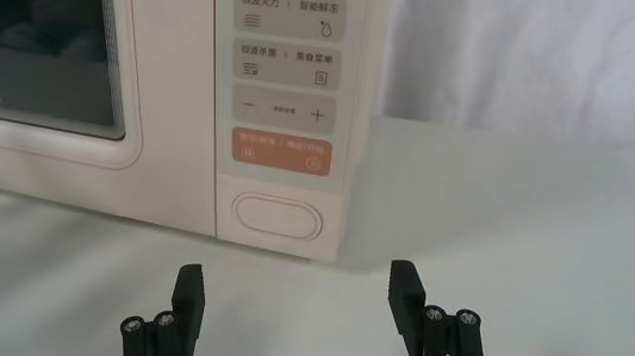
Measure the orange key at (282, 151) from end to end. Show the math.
True span ≈ 5.8 cm
Endpoints: (232, 143), (330, 159)
Apparent span = √((330 - 232)² + (159 - 143)²) = 99 px
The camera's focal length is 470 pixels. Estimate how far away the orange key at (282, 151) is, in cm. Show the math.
Depth = focal length · true span / apparent span = 470 · 5.8 / 99 = 27.5 cm
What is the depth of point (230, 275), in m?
0.30
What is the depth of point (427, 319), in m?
0.15
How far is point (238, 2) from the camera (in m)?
0.24
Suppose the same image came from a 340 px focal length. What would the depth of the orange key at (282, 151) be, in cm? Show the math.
Depth = focal length · true span / apparent span = 340 · 5.8 / 99 = 19.9 cm
